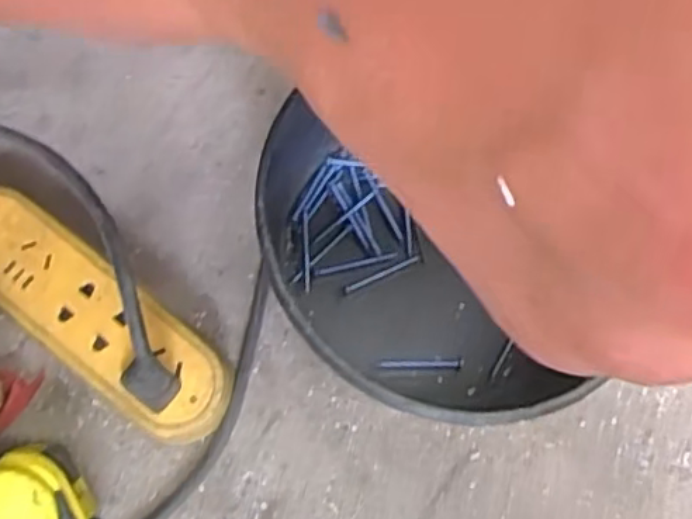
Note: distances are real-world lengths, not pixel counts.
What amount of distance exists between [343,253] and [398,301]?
4.0 centimetres

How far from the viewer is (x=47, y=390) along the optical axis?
42.5 centimetres

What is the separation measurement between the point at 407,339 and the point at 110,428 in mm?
162

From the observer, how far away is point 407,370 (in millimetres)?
437

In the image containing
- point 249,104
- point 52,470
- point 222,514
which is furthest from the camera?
point 249,104

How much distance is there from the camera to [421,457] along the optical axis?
432 millimetres

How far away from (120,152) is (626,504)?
33.4 centimetres

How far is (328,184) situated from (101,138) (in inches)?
5.28

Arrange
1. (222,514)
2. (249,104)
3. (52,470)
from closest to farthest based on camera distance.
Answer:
(52,470) → (222,514) → (249,104)

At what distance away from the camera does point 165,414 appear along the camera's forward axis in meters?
0.396

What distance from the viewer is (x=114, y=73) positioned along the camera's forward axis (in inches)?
18.29

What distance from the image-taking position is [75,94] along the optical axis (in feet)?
1.522

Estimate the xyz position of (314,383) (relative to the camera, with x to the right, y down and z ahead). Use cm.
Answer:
(-1.7, 6.5, 43.7)

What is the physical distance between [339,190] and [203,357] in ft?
0.395

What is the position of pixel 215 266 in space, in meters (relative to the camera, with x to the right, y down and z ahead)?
(-0.072, 0.004, 0.447)

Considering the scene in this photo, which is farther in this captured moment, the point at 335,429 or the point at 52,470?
the point at 335,429

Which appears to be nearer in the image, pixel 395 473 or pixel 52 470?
pixel 52 470

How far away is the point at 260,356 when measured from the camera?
0.437 metres

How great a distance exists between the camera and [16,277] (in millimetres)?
405

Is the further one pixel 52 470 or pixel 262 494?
pixel 262 494

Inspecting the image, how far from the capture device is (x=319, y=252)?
1.463ft

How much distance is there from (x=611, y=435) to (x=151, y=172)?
0.952 ft

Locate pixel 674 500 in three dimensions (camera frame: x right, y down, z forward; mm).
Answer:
(170, 124, 435)
